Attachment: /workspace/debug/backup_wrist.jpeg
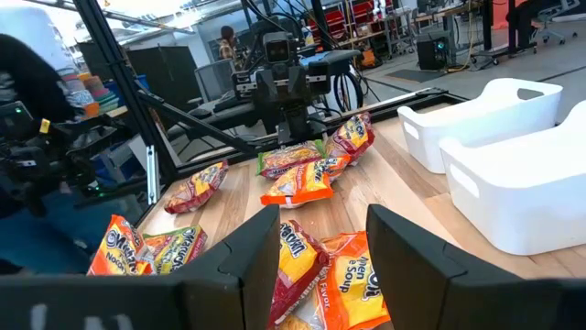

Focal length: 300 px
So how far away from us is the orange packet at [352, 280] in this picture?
Roughly 244 mm
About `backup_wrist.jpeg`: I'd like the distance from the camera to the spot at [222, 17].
Roughly 4361 mm
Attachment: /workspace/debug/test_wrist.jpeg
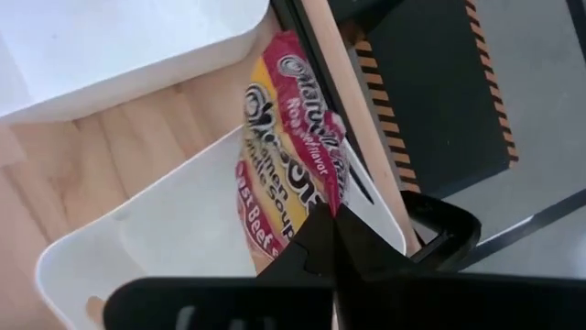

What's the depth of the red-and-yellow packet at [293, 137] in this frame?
Roughly 119 mm
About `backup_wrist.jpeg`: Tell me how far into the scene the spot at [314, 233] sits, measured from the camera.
Roughly 386 mm
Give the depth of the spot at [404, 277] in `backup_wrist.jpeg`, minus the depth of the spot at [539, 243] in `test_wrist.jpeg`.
-1131 mm
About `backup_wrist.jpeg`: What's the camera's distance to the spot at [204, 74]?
Roughly 3537 mm
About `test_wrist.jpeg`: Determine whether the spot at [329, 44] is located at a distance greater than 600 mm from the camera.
No
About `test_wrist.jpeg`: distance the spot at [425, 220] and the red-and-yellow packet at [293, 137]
Roughly 211 mm
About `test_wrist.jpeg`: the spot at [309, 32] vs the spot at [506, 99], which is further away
The spot at [506, 99]
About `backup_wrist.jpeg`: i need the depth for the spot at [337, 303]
Roughly 236 mm
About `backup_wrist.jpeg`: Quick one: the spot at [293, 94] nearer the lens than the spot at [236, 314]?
No
